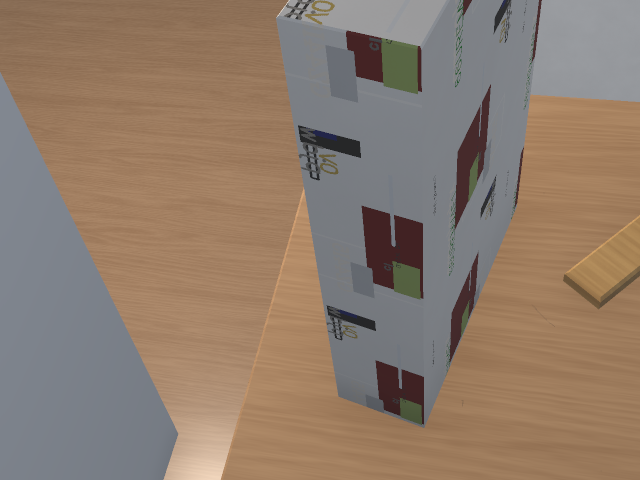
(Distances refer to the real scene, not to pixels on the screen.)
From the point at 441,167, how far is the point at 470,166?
6.1 centimetres

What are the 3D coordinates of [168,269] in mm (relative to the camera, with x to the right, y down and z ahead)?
(-274, 53, 1612)

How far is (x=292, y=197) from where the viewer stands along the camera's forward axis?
1.69m

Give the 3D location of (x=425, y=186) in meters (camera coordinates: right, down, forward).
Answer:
(0.043, -0.022, 0.366)

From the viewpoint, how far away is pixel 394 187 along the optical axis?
14.55 inches

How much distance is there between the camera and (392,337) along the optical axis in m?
0.47

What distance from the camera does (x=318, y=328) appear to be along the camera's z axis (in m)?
0.58

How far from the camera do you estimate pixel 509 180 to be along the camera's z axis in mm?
565

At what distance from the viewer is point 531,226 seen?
2.028ft

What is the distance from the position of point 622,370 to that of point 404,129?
0.924 ft

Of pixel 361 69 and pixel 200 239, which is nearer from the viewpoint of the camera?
pixel 361 69

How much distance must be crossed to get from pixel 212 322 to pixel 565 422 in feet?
3.47

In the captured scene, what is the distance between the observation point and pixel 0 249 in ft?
2.79

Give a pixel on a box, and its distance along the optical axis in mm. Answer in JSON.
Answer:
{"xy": [406, 175], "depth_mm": 360}

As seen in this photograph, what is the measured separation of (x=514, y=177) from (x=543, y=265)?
64 mm

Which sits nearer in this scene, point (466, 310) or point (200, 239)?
point (466, 310)

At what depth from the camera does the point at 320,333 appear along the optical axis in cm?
58.1

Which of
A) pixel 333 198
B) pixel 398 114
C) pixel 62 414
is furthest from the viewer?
pixel 62 414
